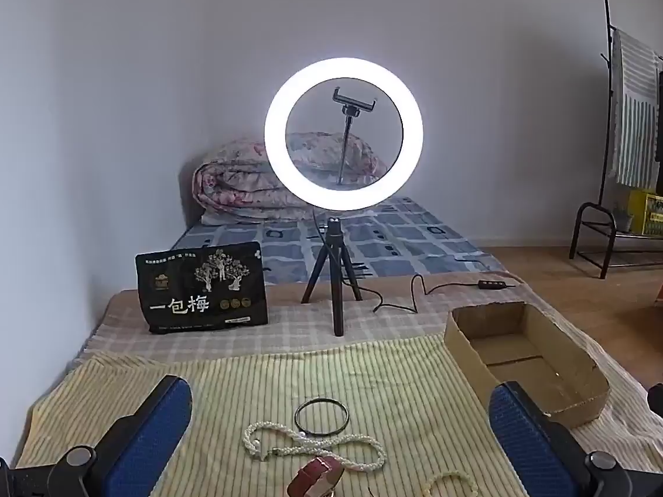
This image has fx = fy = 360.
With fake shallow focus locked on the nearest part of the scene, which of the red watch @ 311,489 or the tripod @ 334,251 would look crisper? the red watch
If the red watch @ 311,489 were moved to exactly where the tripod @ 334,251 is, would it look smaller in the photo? yes
